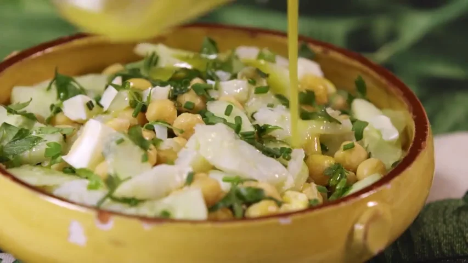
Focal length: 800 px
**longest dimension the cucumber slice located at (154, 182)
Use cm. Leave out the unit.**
2.8

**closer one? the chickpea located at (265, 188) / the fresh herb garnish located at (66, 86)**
chickpea

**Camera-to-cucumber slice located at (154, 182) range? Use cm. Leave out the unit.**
28.5

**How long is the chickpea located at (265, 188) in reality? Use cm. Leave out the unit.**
1.3

